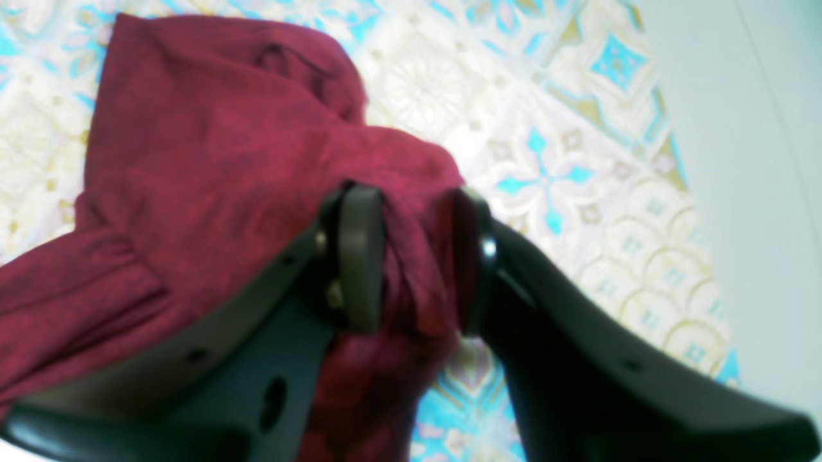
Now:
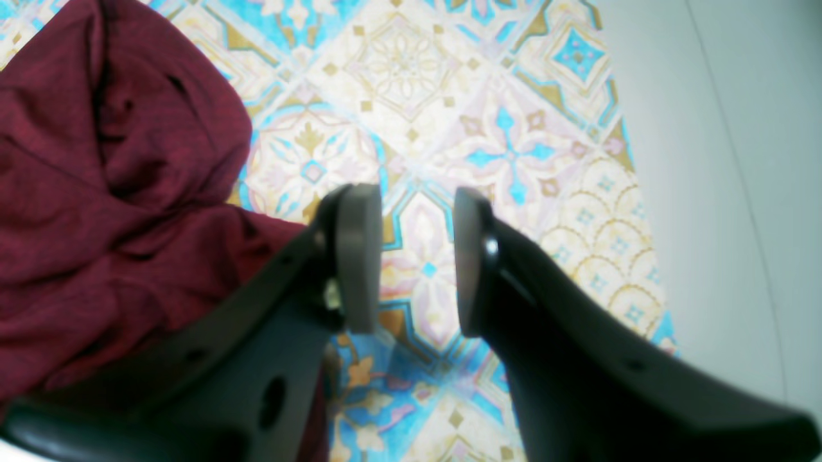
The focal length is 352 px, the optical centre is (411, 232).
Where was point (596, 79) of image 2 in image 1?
[640, 89]
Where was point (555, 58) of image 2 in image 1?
[591, 68]
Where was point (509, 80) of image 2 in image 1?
[541, 97]
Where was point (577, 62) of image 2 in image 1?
[617, 71]
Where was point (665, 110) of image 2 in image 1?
[722, 118]
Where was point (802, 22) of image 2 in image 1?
out of view
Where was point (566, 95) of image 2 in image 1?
[605, 109]
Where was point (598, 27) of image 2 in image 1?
[640, 29]
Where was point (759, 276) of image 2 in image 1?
out of view
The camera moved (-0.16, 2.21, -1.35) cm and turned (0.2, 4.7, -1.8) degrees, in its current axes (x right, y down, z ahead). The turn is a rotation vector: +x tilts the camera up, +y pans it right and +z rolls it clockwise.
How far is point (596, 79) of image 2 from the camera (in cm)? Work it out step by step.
Match in image 1: (640, 89)
Lens distortion: small
With the camera's turn undone = (640, 89) rotated by (-0.2, -4.7, 1.8) degrees = (605, 104)
Parallax in y = 104 − 79 = 25 px
Pixels from centre = 104 − 232 = -128 px
Depth = (focal length × move down − pixels from centre × move ahead) ÷ parallax = (352 × 2.21 − (-128) × (-1.35)) ÷ 25 = (777.92 − 172.8) ÷ 25 = 605.12 ÷ 25 = 24.2 cm
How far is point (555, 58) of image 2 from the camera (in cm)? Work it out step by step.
Match in image 1: (591, 68)
Lens distortion: small
With the camera's turn undone = (591, 68) rotated by (-0.2, -4.7, 1.8) degrees = (560, 81)
Parallax in y = 81 − 58 = 23 px
Pixels from centre = 81 − 232 = -151 px
Depth = (focal length × move down − pixels from centre × move ahead) ÷ parallax = (352 × 2.21 − (-151) × (-1.35)) ÷ 23 = (777.92 − 203.85) ÷ 23 = 574.07 ÷ 23 = 25.0 cm
